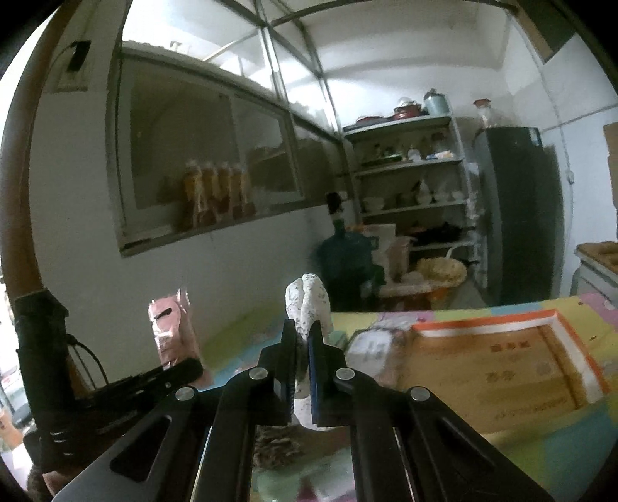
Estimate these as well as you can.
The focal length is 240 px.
### Would you say the surface at (458,119) or the surface at (354,113) is farther from the camera?
surface at (354,113)

### What's the z-distance of the surface at (189,128) from the camera (m)? Digits only.
0.60

### Is the surface at (189,210) at a shallower depth than the surface at (348,83)? Return a boolean.
true

